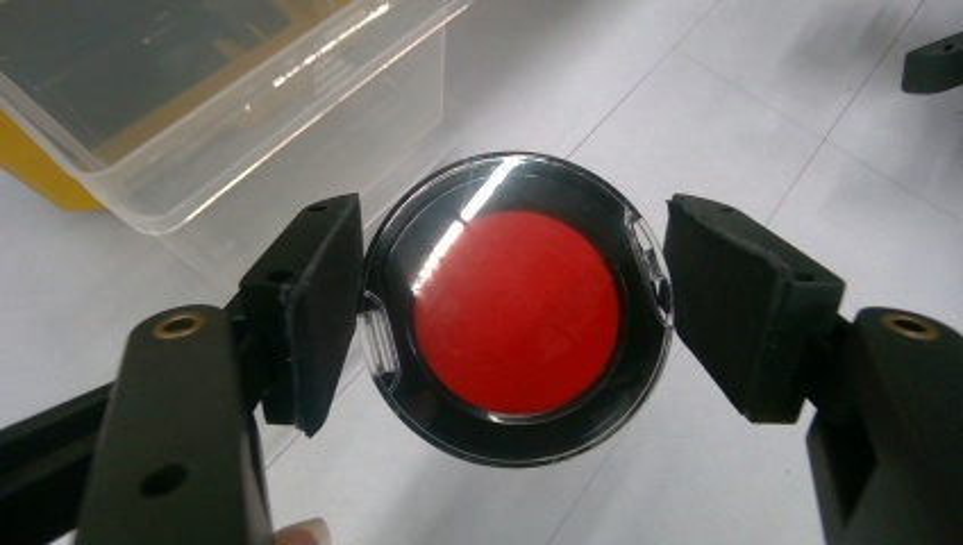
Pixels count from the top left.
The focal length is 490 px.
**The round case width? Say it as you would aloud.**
fifty-five millimetres

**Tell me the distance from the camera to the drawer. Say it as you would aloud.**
one hundred eighteen millimetres

